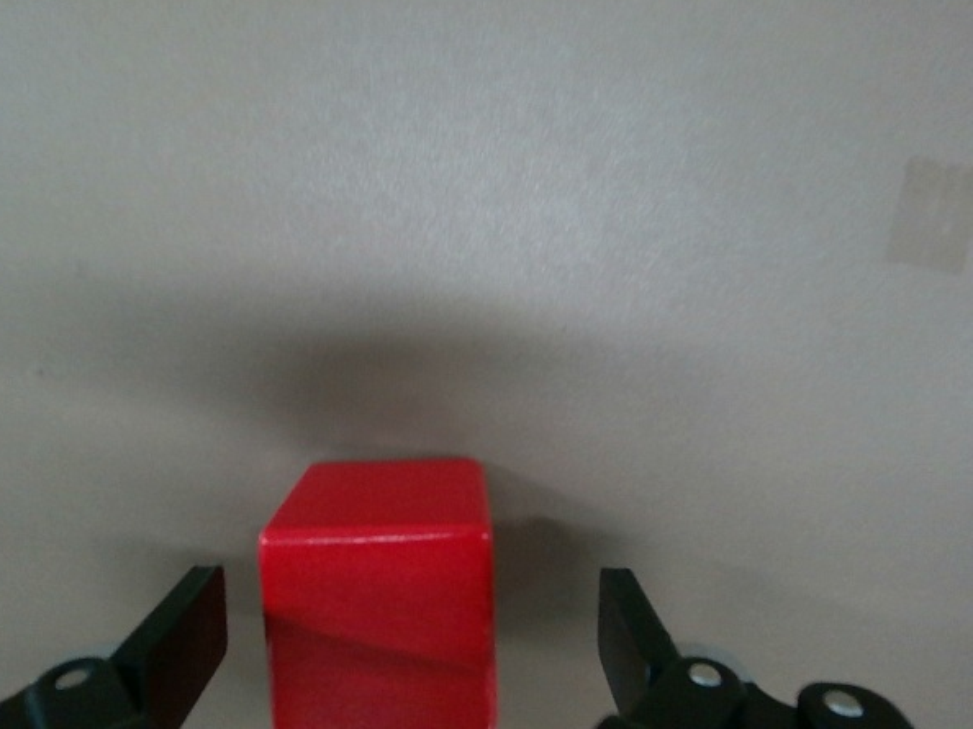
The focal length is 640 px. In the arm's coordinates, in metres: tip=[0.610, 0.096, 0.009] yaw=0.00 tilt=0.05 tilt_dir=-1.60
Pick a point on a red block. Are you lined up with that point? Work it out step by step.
Red block: pixel (380, 575)
Spot straight below the gripper: (414, 583)
Gap right in the image ≈ -0.004 m
Gap up in the image ≈ 0.017 m
Image right, in the arm's axes = (cos(yaw), sin(yaw)) = (cos(0.00), sin(0.00)) = (1.000, 0.000)
Image up, in the arm's axes = (-sin(yaw), cos(yaw)) = (0.000, 1.000)
Move = gap right * image right + gap up * image up = -0.004 * (1.000, 0.000) + 0.017 * (0.000, 1.000) = (-0.004, 0.017) m
Target = tip + move = (0.610, 0.096) + (-0.004, 0.017) = (0.606, 0.113) m
Length of the move = sqrt((-0.004)^2 + 0.017^2) = 0.017 m
Lined up (within 0.02 m)? 0.017 < 0.02, so yes
